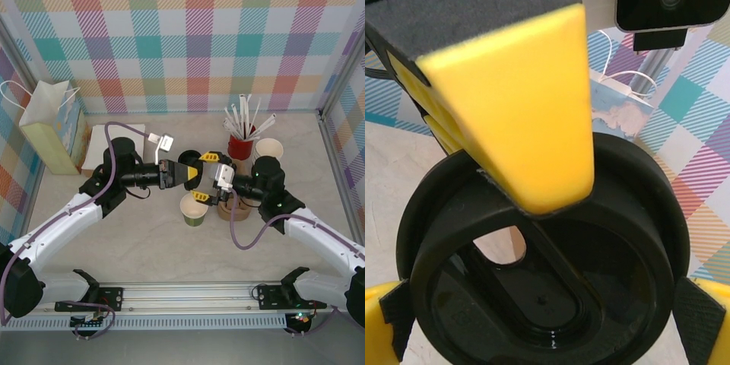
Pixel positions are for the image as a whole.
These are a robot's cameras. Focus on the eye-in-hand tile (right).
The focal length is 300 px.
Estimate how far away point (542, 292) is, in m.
0.08
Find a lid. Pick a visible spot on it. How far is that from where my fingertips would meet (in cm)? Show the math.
Where the fingertips would meet: pixel (544, 296), depth ≈ 9.3 cm
Lid: pixel (611, 236), depth ≈ 7.1 cm
Forward = object depth − fingertip depth = 7.1 − 9.3 = -2.2 cm
Right of the fingertips ≈ 1.6 cm
Down from the fingertips ≈ -2.3 cm
Distance = √(forward² + right² + down²) = √((-2.2)² + 1.6² + (-2.3)²) = 3.6 cm
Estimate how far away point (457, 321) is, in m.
0.08
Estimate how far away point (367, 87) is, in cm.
62.0
